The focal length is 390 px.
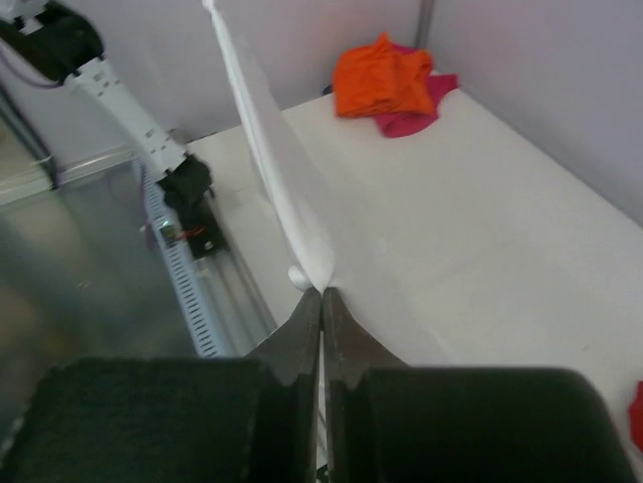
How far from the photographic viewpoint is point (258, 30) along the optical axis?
0.884m

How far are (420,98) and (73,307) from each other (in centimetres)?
84.9

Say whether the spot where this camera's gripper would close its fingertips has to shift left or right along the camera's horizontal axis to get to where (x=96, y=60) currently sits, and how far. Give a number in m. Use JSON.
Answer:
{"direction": "left", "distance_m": 0.318}

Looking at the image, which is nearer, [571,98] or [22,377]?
[22,377]

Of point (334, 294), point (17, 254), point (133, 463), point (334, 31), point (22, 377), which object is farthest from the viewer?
point (334, 31)

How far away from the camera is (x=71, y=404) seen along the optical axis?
1.26 inches

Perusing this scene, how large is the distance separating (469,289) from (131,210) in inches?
27.23

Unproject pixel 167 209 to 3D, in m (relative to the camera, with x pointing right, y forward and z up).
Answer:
(-0.322, 0.809, 0.077)

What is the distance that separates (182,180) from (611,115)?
0.801m

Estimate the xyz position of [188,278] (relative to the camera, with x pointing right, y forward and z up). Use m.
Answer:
(-0.244, 0.712, -0.057)

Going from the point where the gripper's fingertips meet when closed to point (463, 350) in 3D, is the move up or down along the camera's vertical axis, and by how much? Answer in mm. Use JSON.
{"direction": "down", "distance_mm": 146}

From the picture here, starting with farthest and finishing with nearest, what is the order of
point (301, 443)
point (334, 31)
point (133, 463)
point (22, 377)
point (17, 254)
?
point (334, 31) → point (17, 254) → point (22, 377) → point (301, 443) → point (133, 463)

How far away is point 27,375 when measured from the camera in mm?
627

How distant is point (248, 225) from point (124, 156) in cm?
38.1

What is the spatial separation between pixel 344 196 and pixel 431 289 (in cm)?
26.5

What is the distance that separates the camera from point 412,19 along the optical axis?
1.063 metres

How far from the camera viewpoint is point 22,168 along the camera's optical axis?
847 millimetres

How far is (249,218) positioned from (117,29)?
0.443 metres

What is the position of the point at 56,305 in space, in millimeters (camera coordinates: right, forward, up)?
(-479, 699, -105)

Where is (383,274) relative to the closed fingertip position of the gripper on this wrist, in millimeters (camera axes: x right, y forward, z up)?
(110, 552, -31)

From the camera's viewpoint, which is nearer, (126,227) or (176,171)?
(176,171)

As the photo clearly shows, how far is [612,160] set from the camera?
0.765 metres

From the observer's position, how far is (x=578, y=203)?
789 mm

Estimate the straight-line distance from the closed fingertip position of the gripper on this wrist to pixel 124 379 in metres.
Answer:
0.117

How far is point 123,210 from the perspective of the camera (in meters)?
0.824

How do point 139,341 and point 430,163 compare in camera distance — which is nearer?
point 139,341

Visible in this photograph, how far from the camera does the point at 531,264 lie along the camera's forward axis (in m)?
0.709
